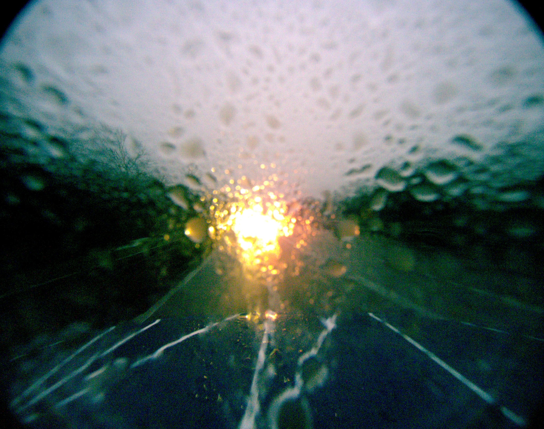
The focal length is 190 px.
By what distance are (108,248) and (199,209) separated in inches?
1013

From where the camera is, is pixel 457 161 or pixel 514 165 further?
pixel 457 161

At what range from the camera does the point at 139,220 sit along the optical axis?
63.1ft

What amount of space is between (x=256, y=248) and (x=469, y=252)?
9.94 meters

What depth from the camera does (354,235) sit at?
692 inches

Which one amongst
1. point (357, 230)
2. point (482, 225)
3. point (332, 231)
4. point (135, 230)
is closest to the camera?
point (135, 230)

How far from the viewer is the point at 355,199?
4510 centimetres

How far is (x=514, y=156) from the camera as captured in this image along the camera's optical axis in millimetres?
31404

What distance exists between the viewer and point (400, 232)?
1368 centimetres

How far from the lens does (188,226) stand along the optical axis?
28554 millimetres

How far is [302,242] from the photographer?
12.0 m

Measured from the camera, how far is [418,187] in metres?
39.5

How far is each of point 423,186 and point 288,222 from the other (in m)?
29.7

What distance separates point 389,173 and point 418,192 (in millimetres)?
7821

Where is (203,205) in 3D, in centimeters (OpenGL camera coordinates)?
(-1463, 230, -4004)

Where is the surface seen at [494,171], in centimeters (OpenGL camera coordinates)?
(3662, 749, -3162)

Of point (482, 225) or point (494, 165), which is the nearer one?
point (482, 225)

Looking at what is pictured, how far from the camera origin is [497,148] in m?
36.8

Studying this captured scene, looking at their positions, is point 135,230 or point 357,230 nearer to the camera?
point 135,230

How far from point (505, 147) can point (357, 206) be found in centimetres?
2739

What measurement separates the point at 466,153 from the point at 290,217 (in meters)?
38.4

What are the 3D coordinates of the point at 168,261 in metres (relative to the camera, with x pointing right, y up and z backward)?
(-3.46, -1.49, -6.30)

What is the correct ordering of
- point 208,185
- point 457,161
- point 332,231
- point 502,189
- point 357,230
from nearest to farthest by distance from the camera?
point 357,230 → point 332,231 → point 502,189 → point 457,161 → point 208,185
